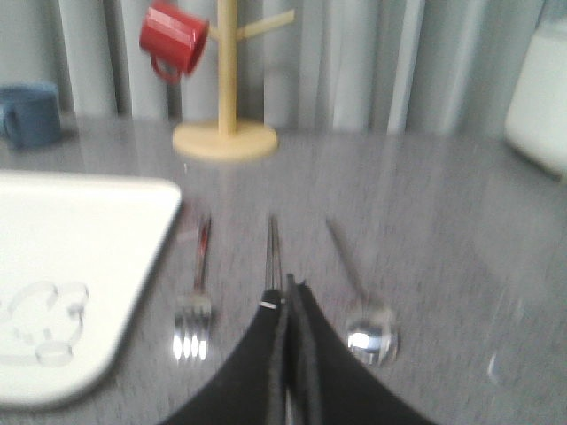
Question: Is the spoon at column 373, row 340 located right or left of the gripper in the camera view?
Answer: right

Question: in the image, relative to the spoon at column 373, row 340, is the fork at column 191, row 327 left or right?
Answer: left

Question: Will moving the gripper forward by 10 inches undershoot the fork at column 191, row 327 at the fingertips?
Answer: No

Question: Can you tell me whether moving the gripper 10 inches forward would leave its fingertips short of the spoon at column 373, row 340?
Answer: No

